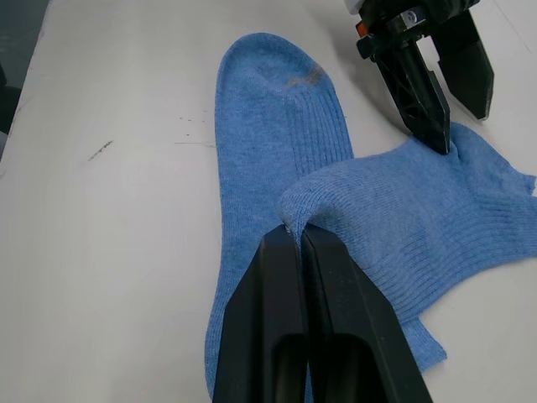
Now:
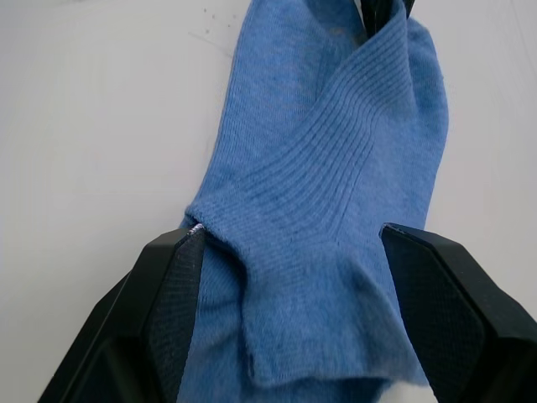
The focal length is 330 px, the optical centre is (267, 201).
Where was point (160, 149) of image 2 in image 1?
[183, 243]
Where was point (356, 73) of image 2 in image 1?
[316, 115]
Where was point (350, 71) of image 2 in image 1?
[311, 116]
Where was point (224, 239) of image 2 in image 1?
moved
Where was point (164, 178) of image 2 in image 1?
[193, 265]
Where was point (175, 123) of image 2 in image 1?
[188, 219]
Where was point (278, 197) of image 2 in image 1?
hidden
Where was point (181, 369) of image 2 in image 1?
on the gripper
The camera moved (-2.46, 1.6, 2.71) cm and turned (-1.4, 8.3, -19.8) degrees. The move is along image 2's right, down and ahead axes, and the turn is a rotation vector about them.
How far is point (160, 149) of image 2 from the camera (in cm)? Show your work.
In image 1: (183, 243)
Lens distortion: small
With the camera's turn undone = (183, 243) rotated by (1.4, -8.3, 19.8) degrees = (122, 196)
Shift in y = 196 - 149 = 47 px
Pixels from centre = 196 - 201 = -5 px
Depth = (focal length * move down - pixels from centre * move ahead) / shift = (330 * 1.6 - (-5) * 2.71) / 47 = (528 - (-13.55)) / 47 = 541.55 / 47 = 11.5 cm
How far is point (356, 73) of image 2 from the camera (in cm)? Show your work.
In image 1: (316, 115)
Lens distortion: small
With the camera's turn undone = (316, 115) rotated by (1.4, -8.3, 19.8) degrees = (296, 121)
Shift in x = 296 - 356 = -60 px
Pixels from centre = 296 - 267 = 29 px
Depth = (focal length * move right - pixels from centre * move ahead) / shift = (330 * (-2.46) - 29 * 2.71) / (-60) = (-811.8 - 78.59) / (-60) = -890.39 / (-60) = 14.8 cm
